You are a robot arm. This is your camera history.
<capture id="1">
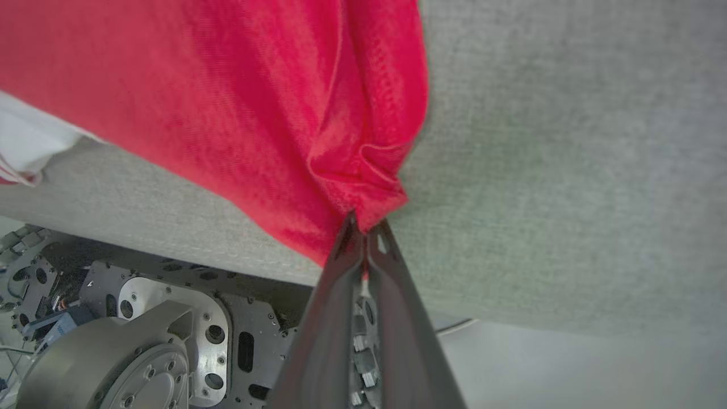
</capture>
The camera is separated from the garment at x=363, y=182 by 3.6 inches.
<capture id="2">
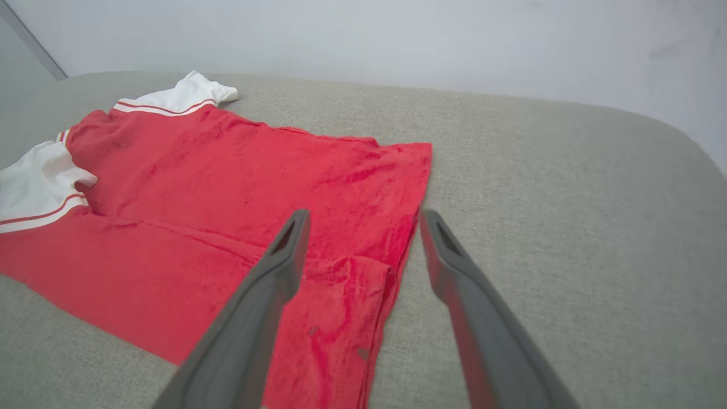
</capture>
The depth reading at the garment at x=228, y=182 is 10.5 inches.
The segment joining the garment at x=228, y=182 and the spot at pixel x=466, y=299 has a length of 10.0 inches.
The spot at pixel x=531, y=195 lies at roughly 9.4 inches from the camera.
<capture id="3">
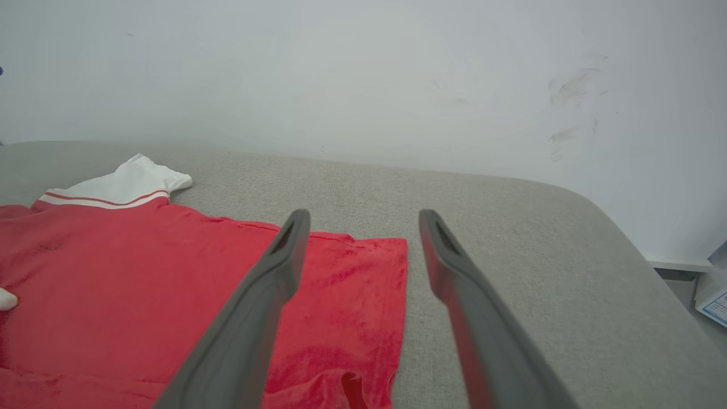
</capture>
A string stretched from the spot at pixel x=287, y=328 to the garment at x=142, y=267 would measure 6.1 inches.
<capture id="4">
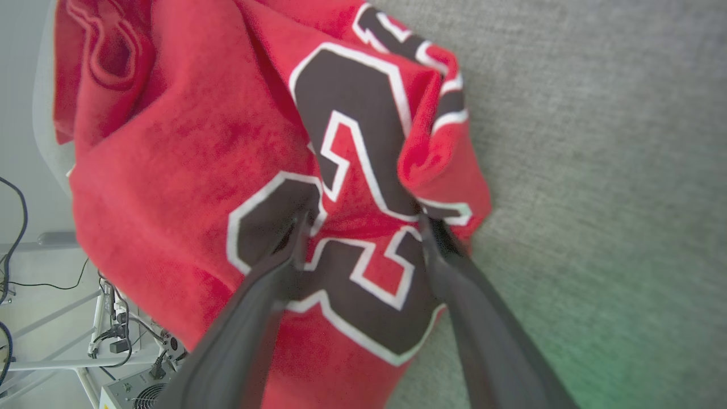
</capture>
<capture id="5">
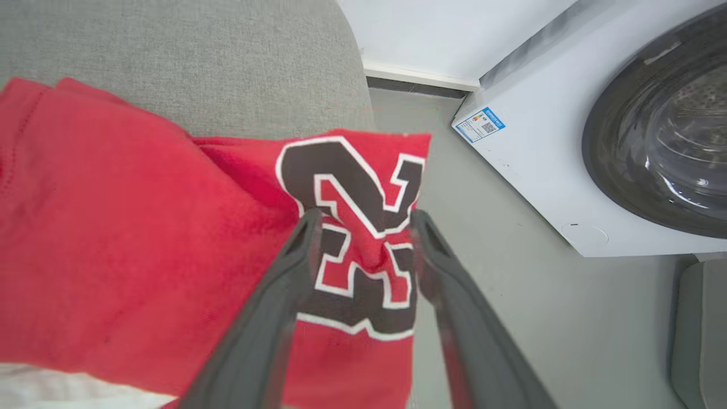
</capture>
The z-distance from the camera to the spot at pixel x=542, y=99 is 23.5 inches.
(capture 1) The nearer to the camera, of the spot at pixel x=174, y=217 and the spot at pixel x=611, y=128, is the spot at pixel x=611, y=128.
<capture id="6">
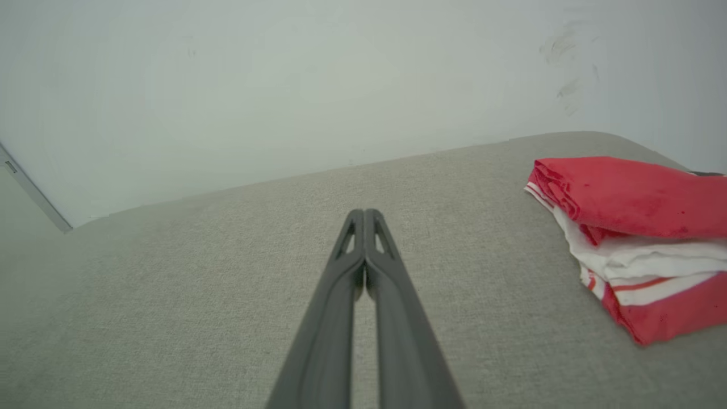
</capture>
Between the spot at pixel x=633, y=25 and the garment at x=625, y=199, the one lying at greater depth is the spot at pixel x=633, y=25.
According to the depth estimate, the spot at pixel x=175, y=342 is 9.3 inches from the camera.
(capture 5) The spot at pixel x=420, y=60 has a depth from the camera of 23.4 inches.
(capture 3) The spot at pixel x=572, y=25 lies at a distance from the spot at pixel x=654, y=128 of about 10.1 inches.
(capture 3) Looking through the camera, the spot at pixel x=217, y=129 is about 24.3 inches away.
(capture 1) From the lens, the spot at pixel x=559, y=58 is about 2.9 inches away.
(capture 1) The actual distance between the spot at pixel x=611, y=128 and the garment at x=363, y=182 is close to 2.9 inches.
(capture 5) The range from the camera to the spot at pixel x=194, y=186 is 5.1 inches.
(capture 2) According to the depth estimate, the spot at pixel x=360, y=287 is 7.3 inches from the camera.
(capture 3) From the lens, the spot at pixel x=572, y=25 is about 16.5 inches away.
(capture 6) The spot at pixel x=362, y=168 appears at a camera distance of 18.5 inches.
